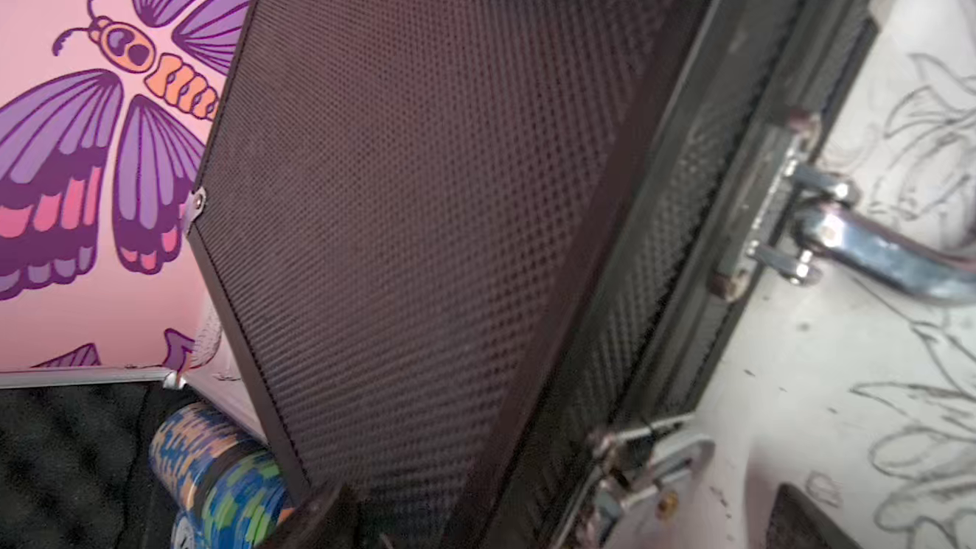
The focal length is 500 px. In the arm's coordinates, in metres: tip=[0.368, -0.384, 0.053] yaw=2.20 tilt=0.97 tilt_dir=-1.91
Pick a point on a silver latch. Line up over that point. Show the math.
Silver latch: at (643, 486)
Going straight down, the gripper lands at: (562, 510)
Gap right in the image ≈ 0.016 m
Gap up in the image ≈ 0.005 m
Image right, in the arm's axes = (cos(yaw), sin(yaw)) = (cos(2.20), sin(2.20)) = (-0.589, 0.808)
Image up, in the arm's axes = (-sin(yaw), cos(yaw)) = (-0.808, -0.589)
Move = gap right × image right + gap up × image up = 0.016 × (-0.589, 0.808) + 0.005 × (-0.808, -0.589) = (-0.013, 0.010) m
New position = tip + move = (0.368, -0.384) + (-0.013, 0.010) = (0.355, -0.374) m
Distance to move = √((-0.013)² + 0.010²) = 0.016 m
Lined up already (within 0.02 m)? 0.016 < 0.02, so yes
